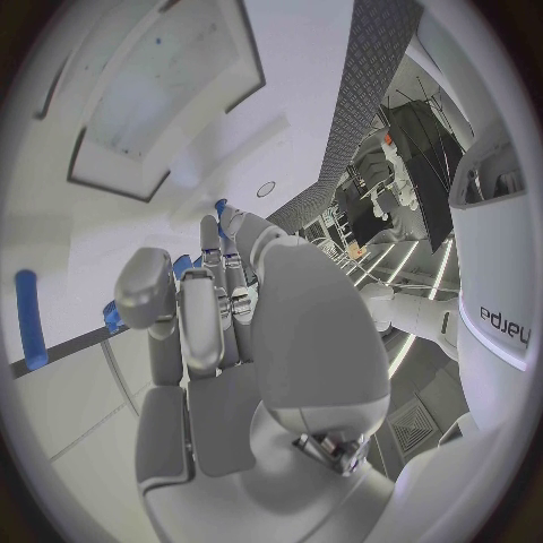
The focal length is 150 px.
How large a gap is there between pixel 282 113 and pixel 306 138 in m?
0.047

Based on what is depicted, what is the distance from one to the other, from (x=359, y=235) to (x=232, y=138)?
2.992 meters

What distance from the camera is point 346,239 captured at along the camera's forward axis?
2.986 meters

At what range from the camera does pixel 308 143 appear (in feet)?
0.406

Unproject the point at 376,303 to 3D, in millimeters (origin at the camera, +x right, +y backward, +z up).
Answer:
(322, -376, -78)

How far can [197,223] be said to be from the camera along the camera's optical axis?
0.131 meters

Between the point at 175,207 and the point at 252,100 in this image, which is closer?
the point at 252,100

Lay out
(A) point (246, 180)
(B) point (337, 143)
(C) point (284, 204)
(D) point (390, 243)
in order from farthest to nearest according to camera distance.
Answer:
(D) point (390, 243) > (C) point (284, 204) > (B) point (337, 143) > (A) point (246, 180)

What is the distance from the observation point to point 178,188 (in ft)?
0.272

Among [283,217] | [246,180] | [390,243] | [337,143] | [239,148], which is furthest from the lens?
[390,243]

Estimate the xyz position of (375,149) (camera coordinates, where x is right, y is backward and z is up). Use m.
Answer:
(1.085, -1.110, 0.969)

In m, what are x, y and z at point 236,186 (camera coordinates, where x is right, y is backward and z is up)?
(-0.025, -0.118, 0.056)

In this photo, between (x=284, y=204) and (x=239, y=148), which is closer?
(x=239, y=148)

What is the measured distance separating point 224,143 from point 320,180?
212mm

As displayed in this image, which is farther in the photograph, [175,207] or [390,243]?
[390,243]

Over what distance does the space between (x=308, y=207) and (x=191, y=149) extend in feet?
1.093

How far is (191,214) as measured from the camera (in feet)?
0.377

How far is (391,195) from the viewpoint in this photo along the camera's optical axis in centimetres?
185.1

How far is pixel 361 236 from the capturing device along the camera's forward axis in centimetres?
249.0

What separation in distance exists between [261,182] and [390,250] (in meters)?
4.218

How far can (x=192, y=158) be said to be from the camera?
71mm

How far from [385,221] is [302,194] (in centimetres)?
327.0

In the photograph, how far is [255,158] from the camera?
10.2 centimetres
